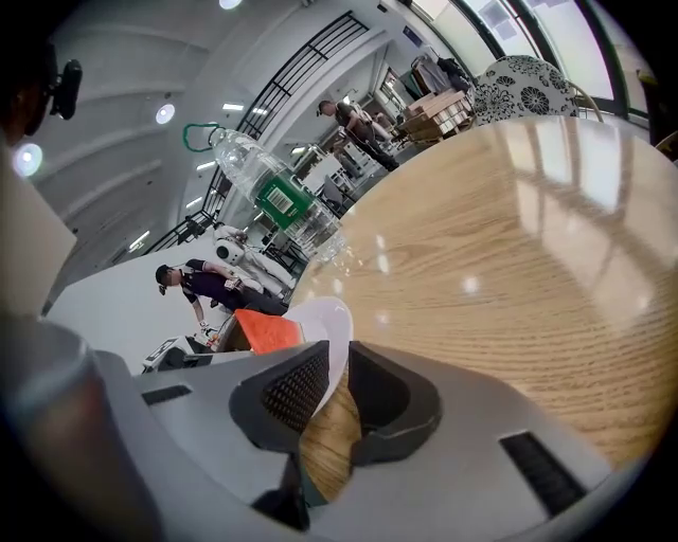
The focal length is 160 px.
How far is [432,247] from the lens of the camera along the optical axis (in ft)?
0.46

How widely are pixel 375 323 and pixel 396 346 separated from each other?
30mm

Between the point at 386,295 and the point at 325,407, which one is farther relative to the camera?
the point at 386,295

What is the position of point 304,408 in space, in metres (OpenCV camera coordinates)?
(-0.021, 0.086, 0.076)

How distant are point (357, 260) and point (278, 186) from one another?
0.16m

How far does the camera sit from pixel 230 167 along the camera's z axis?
0.637ft

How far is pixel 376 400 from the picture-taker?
72 millimetres

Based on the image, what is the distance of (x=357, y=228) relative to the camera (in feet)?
0.96

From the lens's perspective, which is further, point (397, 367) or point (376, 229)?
point (376, 229)

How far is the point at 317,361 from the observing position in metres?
0.09

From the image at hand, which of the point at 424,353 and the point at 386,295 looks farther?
the point at 386,295

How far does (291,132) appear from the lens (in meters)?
3.21

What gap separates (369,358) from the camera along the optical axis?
0.08 meters

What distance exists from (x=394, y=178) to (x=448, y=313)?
0.34m

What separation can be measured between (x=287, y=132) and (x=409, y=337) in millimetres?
4518

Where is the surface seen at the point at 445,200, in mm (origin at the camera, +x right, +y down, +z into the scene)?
(127, -77, 164)

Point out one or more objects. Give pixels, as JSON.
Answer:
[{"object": "wedge", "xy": [269, 330]}]

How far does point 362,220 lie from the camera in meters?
0.30
